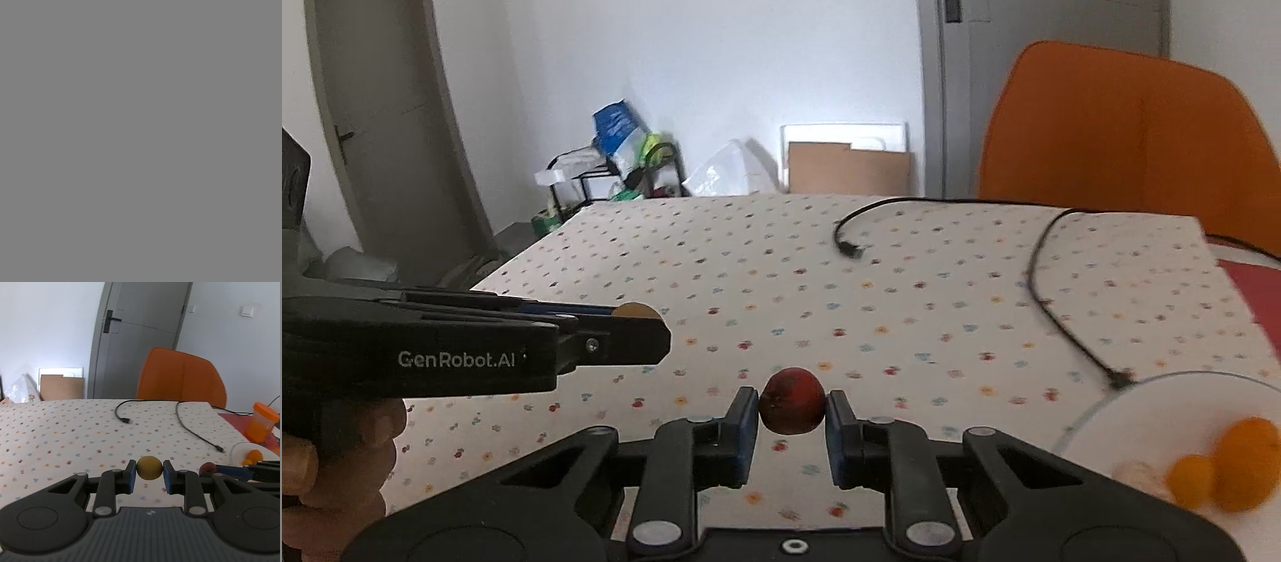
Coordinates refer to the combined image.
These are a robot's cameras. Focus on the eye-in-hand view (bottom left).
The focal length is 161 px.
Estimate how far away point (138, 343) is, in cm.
141.2
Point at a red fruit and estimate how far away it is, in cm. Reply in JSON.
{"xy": [207, 467], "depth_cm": 17.2}
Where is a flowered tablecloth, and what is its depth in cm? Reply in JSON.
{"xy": [66, 437], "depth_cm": 26.2}
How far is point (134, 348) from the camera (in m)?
1.429
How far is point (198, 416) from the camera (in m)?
0.452
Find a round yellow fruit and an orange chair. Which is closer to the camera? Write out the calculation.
Round yellow fruit: at (149, 467), depth ~ 14.2 cm
Orange chair: at (182, 379), depth ~ 70.8 cm
Compare the depths: 14.2 < 70.8
Closer to the camera: round yellow fruit
